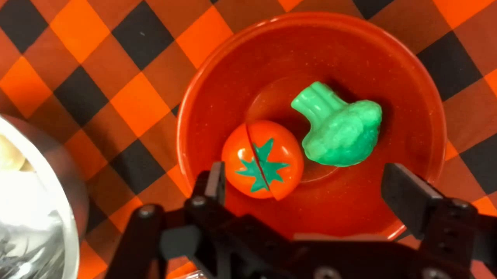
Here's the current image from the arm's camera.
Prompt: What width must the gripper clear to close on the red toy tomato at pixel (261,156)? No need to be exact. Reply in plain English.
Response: The breadth of the red toy tomato at pixel (261,156) is about 6 cm.

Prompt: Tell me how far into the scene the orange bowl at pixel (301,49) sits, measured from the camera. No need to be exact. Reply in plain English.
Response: The orange bowl at pixel (301,49) appears at a camera distance of 19 cm.

